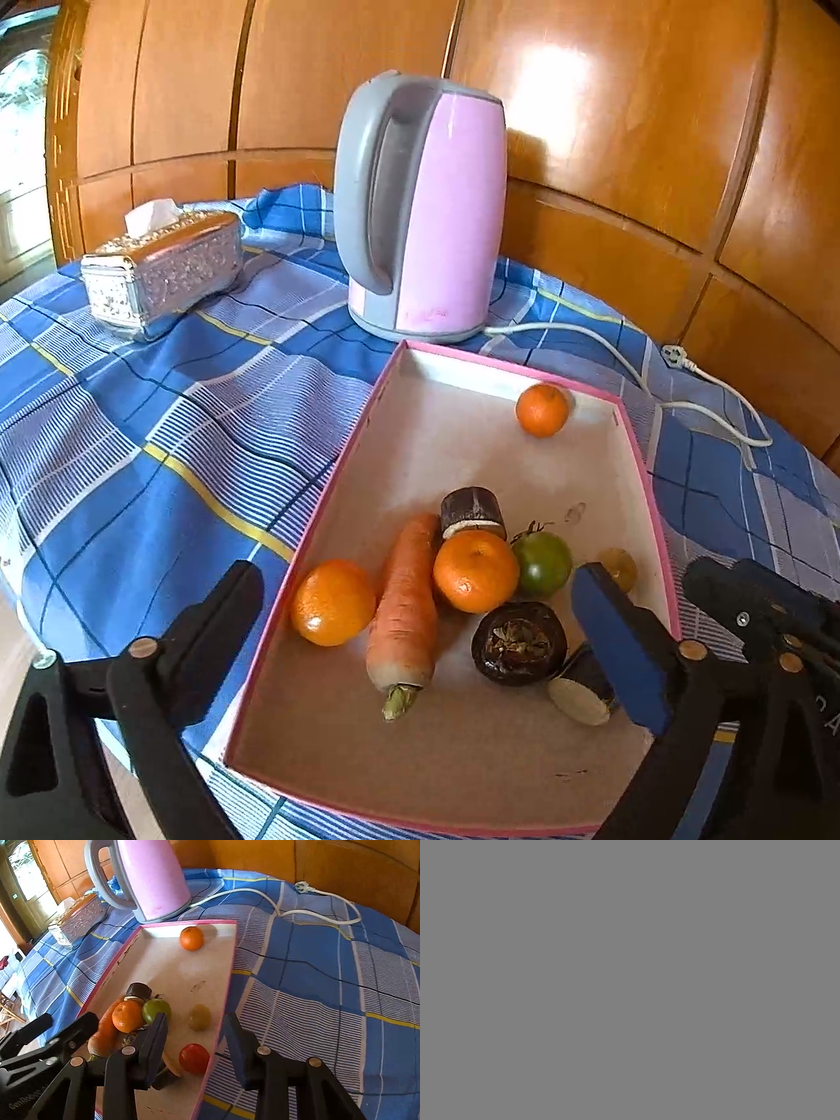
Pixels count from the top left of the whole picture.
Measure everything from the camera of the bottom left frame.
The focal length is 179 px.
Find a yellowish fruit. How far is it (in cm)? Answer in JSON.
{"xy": [199, 1017], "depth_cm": 17.7}
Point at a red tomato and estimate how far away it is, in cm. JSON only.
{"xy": [194, 1057], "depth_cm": 14.6}
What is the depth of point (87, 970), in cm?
31.6
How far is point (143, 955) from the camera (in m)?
0.30
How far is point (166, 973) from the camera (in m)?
0.26
